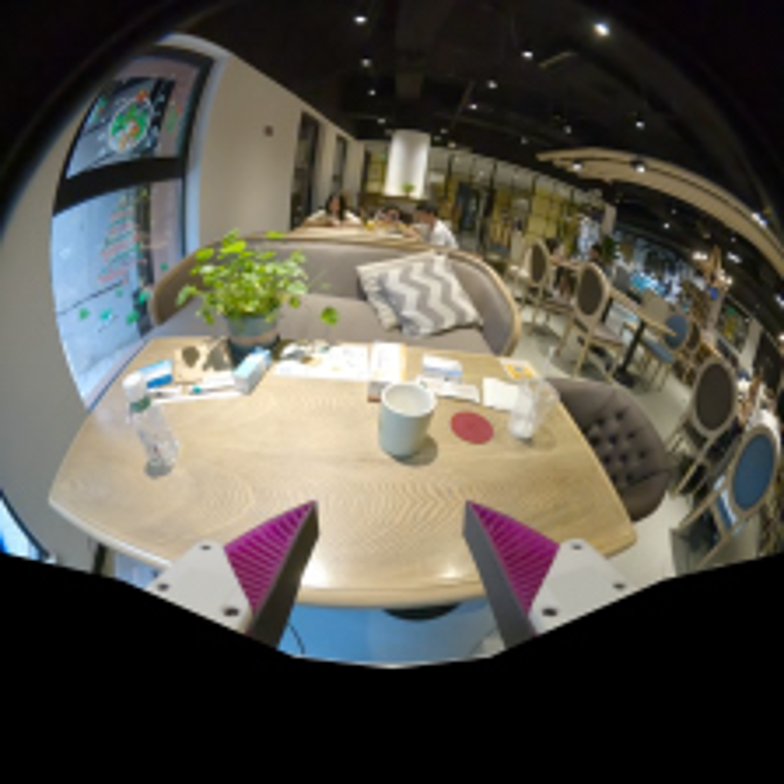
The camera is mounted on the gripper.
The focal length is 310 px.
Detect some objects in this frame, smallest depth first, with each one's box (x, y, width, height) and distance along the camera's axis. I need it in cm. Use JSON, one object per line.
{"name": "clear plastic bottle", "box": [122, 371, 56, 98], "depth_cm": 34.8}
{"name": "clear drinking glass", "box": [508, 378, 52, 63], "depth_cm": 50.2}
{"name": "white ceramic mug", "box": [378, 382, 60, 76], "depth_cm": 52.2}
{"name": "blue tissue pack", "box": [140, 360, 32, 28], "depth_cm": 53.0}
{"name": "green potted plant", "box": [178, 231, 130, 126], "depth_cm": 56.2}
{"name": "blue tissue pack", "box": [234, 350, 39, 46], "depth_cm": 57.1}
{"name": "red round coaster", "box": [452, 413, 42, 31], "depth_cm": 58.1}
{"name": "gray tufted chair", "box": [546, 378, 126, 144], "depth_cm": 71.5}
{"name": "gray chevron pillow", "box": [378, 256, 105, 80], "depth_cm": 136.3}
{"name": "gray chevron pillow", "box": [357, 252, 81, 77], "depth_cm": 146.9}
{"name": "gray sofa", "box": [150, 231, 372, 126], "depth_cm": 150.3}
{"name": "white cylindrical lamp", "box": [382, 130, 48, 70], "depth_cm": 397.1}
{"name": "green potted plant", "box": [602, 234, 18, 32], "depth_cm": 445.9}

